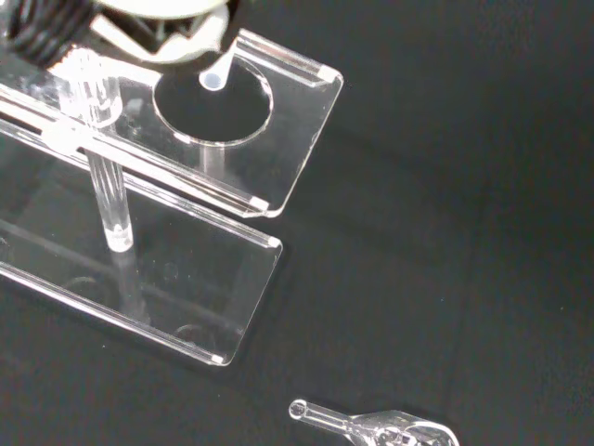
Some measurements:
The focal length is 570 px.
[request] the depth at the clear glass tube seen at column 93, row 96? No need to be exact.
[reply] ~206 millimetres
